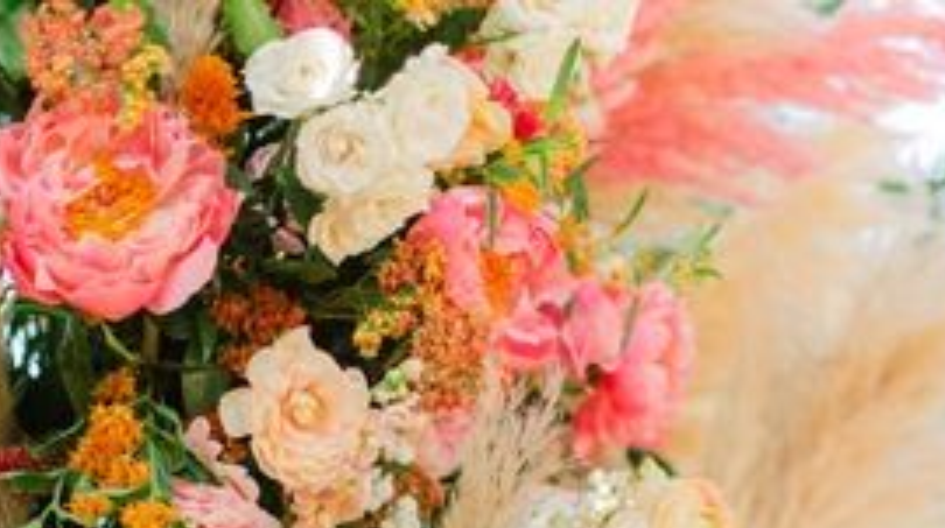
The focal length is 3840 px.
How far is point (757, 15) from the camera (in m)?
1.835
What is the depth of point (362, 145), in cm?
158.6
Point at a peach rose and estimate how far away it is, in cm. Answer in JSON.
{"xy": [302, 414], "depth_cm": 160.5}
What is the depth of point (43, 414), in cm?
170.1
